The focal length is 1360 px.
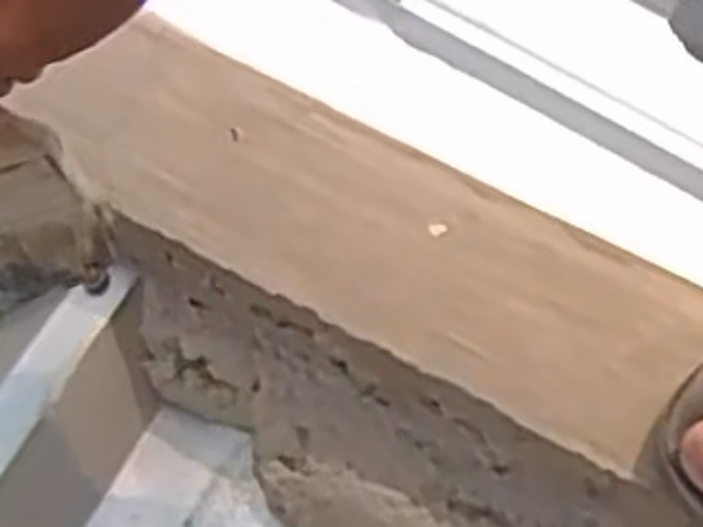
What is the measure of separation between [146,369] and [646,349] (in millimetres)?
210

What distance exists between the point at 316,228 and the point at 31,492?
16.1 centimetres

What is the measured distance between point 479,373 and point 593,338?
0.155 feet

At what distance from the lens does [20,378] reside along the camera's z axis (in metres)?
0.584

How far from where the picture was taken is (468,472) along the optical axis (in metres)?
0.553

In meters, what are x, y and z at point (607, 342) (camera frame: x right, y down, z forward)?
(0.099, 0.030, 0.536)

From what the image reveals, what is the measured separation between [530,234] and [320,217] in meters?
0.086

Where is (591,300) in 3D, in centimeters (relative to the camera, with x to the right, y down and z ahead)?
(9.5, 1.5, 54.7)

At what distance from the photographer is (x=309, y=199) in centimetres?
57.1

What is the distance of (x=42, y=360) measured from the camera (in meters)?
0.585

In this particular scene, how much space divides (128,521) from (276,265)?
126 mm

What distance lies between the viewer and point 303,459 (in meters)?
0.567

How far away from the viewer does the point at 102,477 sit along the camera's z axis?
574 millimetres

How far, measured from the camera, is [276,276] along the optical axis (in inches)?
21.55

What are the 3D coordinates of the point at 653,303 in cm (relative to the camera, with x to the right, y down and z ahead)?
(11.8, 1.5, 54.4)

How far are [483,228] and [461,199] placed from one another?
0.017 metres

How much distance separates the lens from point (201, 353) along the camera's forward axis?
0.583m

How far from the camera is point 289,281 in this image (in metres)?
0.547
